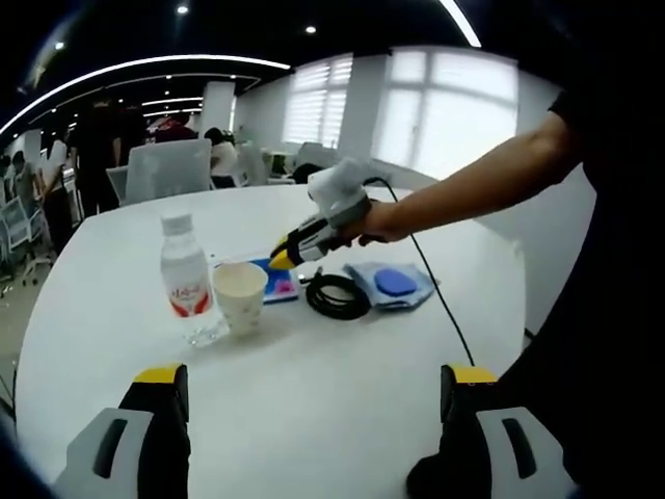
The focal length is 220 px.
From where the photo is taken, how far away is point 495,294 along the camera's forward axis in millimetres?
444

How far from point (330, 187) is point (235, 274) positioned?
17.1 cm

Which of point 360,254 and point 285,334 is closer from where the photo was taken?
point 285,334

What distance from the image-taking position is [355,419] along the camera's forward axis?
0.203 meters

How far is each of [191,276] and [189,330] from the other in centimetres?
8.9

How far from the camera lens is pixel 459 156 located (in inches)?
70.94

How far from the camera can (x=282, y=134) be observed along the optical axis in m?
4.121

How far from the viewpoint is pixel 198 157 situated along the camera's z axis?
0.883 meters

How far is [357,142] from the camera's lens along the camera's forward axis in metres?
2.824

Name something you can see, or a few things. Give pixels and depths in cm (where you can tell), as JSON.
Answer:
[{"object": "coiled black cable", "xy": [335, 296]}, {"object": "round white table", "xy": [312, 416], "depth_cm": 20.2}, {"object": "blue mask packet", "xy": [395, 283], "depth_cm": 42.5}, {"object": "thin black cord", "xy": [437, 290]}, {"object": "blue tissue pack", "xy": [281, 286], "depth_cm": 38.1}, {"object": "clear water bottle", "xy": [185, 276]}]

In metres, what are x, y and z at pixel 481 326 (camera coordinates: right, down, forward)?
(0.307, 0.128, 0.343)

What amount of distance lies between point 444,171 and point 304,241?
2.317 m

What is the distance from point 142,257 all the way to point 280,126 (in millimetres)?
4817

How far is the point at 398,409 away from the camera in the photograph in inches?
8.45

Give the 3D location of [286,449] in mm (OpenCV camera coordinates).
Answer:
(-41, 193, 164)

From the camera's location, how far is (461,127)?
5.491 ft

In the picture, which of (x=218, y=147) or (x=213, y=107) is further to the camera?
(x=213, y=107)

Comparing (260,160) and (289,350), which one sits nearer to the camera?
(289,350)
